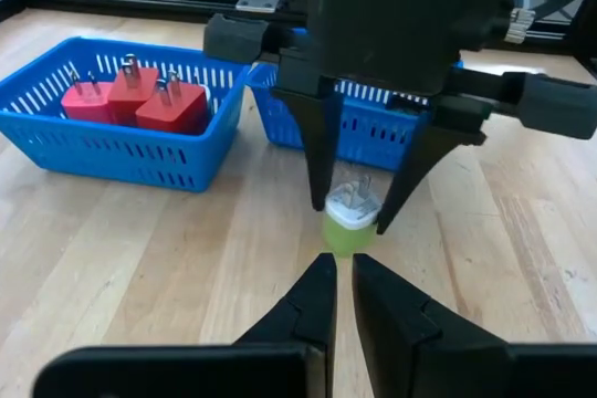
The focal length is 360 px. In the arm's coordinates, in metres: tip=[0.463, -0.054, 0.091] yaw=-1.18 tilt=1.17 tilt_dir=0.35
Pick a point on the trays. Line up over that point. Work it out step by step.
Trays: pixel (95, 155)
Where the gripper would land: (314, 381)
Offset right in the picture ≈ -0.144 m
Offset up in the picture ≈ 0.122 m
Picture right, in the arm's axes = (cos(yaw), sin(yaw)) = (cos(-1.18), sin(-1.18)) = (0.381, -0.925)
Picture up, in the arm's axes = (-sin(yaw), cos(yaw)) = (0.925, 0.381)
Move = offset right · picture right + offset up · picture up = -0.144 · (0.381, -0.925) + 0.122 · (0.925, 0.381) = (0.058, 0.180) m
Goal = tip + move = (0.463, -0.054) + (0.058, 0.180) = (0.521, 0.126) m
Length of the move = √(0.058² + 0.180²) = 0.189 m
Lined up before the move (within 0.02 m)? 0.189 ≥ 0.02, so no
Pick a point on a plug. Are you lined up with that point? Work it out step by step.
Plug: pixel (349, 220)
Where the gripper would land: (314, 381)
Offset right in the picture ≈ 0.017 m
Offset up in the picture ≈ 0.072 m
Picture right, in the arm's axes = (cos(yaw), sin(yaw)) = (cos(-1.18), sin(-1.18)) = (0.381, -0.925)
Picture up, in the arm's axes = (-sin(yaw), cos(yaw)) = (0.925, 0.381)
Move = offset right · picture right + offset up · picture up = 0.017 · (0.381, -0.925) + 0.072 · (0.925, 0.381) = (0.073, 0.012) m
Goal = tip + move = (0.463, -0.054) + (0.073, 0.012) = (0.536, -0.042) m
Length of the move = √(0.073² + 0.012²) = 0.074 m
Lined up (within 0.02 m)? 0.074 ≥ 0.02, so no
